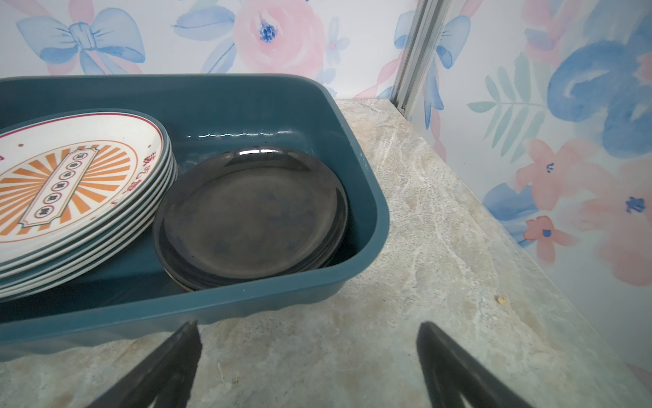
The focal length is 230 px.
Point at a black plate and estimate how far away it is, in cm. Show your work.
Pixel: (250, 220)
Edge pixels: (153, 230), (345, 196)
Span in pixels = sqrt((345 - 153)^2 + (230 - 196)^2) = 195 px
True span ≈ 15.4 cm
Distance from the camera = focal length * true span / span in pixels = 230 * 15.4 / 195 = 18.2 cm
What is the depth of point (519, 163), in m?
0.269
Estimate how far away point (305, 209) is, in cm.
20.0
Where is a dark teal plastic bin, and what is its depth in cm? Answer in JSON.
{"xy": [218, 114], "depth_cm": 28.3}
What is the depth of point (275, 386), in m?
0.147
